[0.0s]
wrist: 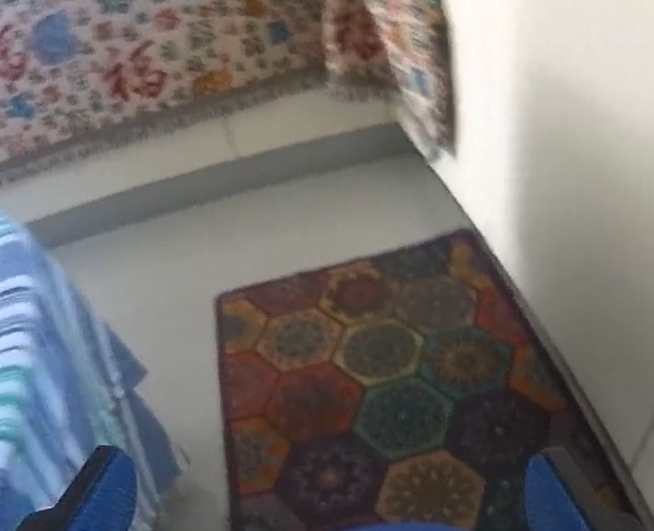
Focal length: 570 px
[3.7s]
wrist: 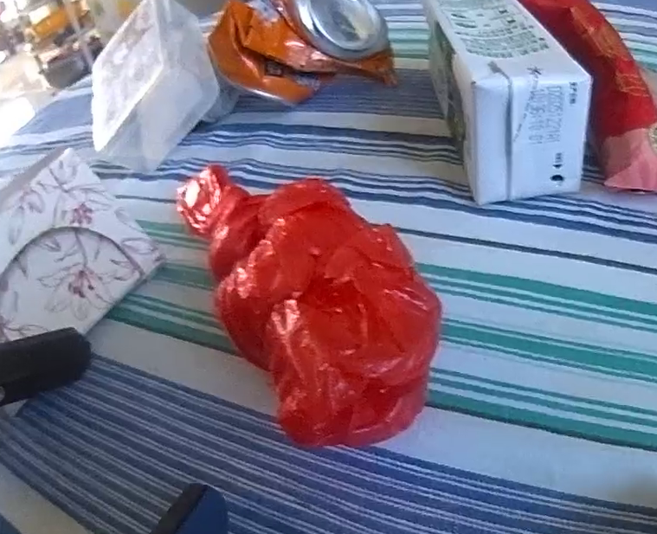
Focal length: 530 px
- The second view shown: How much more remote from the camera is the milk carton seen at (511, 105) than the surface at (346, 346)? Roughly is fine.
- 40 mm behind.
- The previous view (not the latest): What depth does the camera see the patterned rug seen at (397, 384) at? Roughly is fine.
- 809 mm, roughly.
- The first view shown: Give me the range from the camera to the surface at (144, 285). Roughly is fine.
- 1078 mm, roughly.
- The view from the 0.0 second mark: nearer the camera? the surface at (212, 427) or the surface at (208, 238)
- That would be the surface at (212, 427).
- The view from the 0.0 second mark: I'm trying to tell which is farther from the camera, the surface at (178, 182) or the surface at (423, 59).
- Probably the surface at (178, 182).
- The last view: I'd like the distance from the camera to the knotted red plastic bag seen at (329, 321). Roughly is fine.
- It's 120 mm away.
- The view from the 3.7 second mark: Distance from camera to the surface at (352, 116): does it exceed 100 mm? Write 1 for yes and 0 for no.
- 1
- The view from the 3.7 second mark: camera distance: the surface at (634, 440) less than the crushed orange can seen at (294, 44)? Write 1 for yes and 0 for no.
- 1
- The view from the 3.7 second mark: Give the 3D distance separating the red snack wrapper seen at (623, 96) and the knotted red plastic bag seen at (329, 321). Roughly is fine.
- Around 136 mm, point to point.
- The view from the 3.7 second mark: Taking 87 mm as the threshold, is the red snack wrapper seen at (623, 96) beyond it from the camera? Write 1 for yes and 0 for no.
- 1
